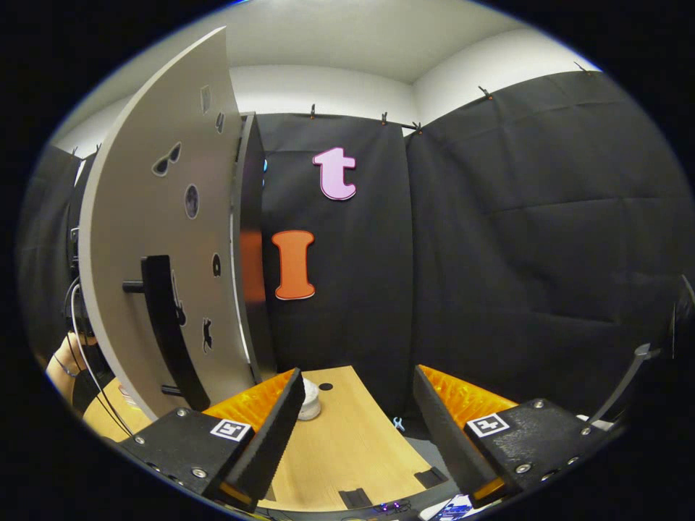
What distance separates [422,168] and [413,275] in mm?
641

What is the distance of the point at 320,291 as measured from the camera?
3.413ft

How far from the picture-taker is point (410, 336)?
3.819 ft

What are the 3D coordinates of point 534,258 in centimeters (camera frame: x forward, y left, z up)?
(59.6, -63.1, 1.2)

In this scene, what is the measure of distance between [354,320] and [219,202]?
0.891 meters

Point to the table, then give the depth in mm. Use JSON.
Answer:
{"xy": [354, 441], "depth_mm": 481}

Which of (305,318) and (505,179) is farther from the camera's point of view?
(305,318)

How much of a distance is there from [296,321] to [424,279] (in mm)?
654

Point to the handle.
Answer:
[169, 333]

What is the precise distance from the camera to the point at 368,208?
1.083 m

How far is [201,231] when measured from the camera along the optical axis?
0.287 metres

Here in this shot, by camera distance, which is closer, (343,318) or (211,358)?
(211,358)

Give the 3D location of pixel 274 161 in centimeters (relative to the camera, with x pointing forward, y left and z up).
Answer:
(94.2, 34.1, 52.1)

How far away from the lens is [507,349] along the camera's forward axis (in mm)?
656

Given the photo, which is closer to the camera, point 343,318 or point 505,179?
point 505,179

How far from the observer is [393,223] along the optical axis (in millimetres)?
1112

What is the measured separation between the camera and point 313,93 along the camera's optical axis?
1192 mm

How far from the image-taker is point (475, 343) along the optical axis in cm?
79.8

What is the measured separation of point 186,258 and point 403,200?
3.494 ft

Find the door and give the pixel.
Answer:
[161,238]
